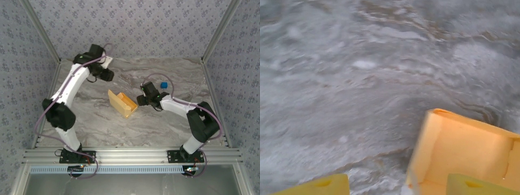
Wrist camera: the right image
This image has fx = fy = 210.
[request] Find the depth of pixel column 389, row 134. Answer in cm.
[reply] 30.8 cm.
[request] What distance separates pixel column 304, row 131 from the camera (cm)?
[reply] 30.3 cm.
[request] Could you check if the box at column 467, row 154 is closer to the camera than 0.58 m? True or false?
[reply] True.
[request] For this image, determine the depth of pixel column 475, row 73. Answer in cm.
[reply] 32.1 cm.
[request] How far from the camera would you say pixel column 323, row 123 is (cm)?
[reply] 30.5 cm.
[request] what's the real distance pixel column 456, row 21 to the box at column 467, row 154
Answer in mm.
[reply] 204 mm.
